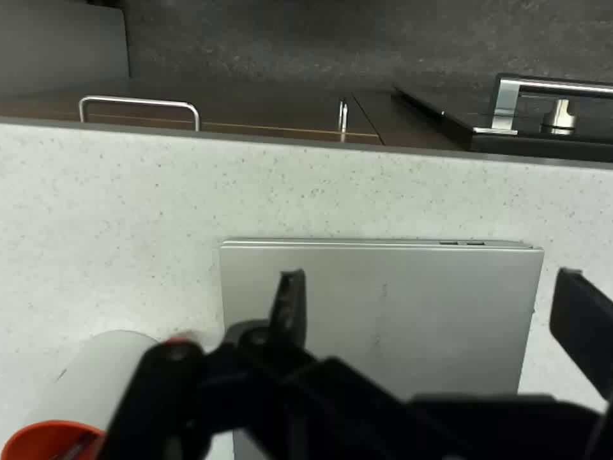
Relative to the camera, the point at (x=37, y=326) sits at a depth of 38 centimeters.
Of the point at (x=385, y=398) and the point at (x=423, y=220), the one with the larger depth is the point at (x=423, y=220).
The actual distance between the point at (x=371, y=170) and the point at (x=480, y=155) is close to 8 centimeters.
Looking at the point at (x=371, y=170) and the point at (x=590, y=57), the camera sits closer to the point at (x=371, y=170).
The segment joining the point at (x=488, y=333) and the point at (x=385, y=398) has a length of 29 centimeters.
In the real scene, the point at (x=590, y=57) and the point at (x=423, y=220) are separated by 112 centimeters, point to point.
The depth of the point at (x=480, y=155) is 33 centimeters.
